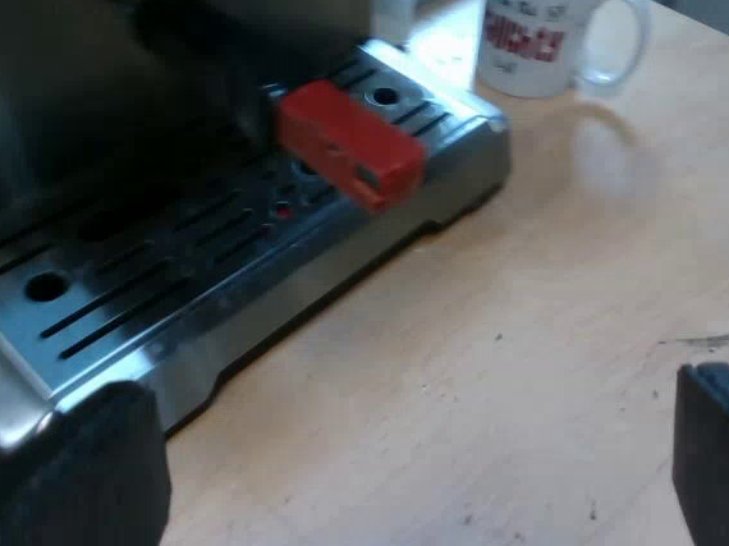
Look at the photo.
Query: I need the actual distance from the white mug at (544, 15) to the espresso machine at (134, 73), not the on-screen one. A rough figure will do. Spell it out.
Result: twenty-eight centimetres
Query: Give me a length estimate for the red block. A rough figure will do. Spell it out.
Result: five centimetres
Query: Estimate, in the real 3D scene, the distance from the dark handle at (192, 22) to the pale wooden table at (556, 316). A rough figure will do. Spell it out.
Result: twenty-six centimetres
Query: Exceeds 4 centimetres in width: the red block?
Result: nope
